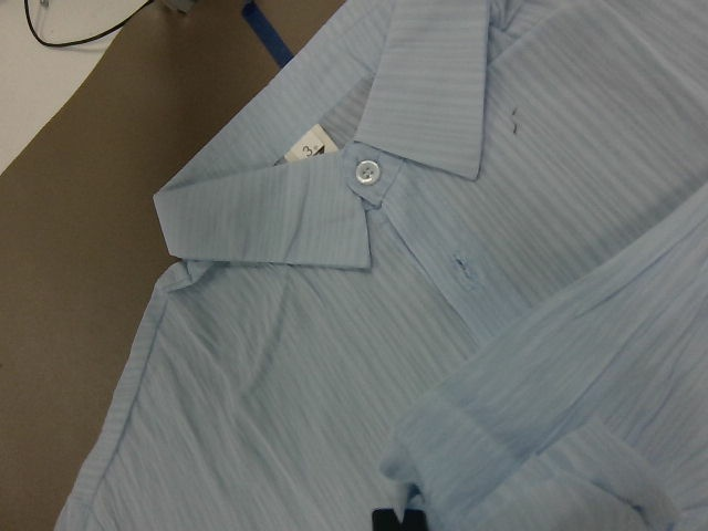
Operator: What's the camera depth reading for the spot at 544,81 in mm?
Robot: The scene depth at the spot at 544,81 is 227 mm.
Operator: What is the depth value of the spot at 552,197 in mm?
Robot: Seen from the camera, the spot at 552,197 lies at a depth of 221 mm.
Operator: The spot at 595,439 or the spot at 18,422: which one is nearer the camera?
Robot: In this photo, of the spot at 595,439 and the spot at 18,422, the one closer to the camera is the spot at 595,439.
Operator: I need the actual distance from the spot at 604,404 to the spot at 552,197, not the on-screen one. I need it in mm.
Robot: distance from the spot at 604,404 to the spot at 552,197 is roughly 87 mm
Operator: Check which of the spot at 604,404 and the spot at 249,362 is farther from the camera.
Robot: For the spot at 604,404 versus the spot at 249,362, the deeper object is the spot at 249,362.
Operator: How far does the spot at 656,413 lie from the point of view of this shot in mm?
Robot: The range from the camera to the spot at 656,413 is 193 mm.
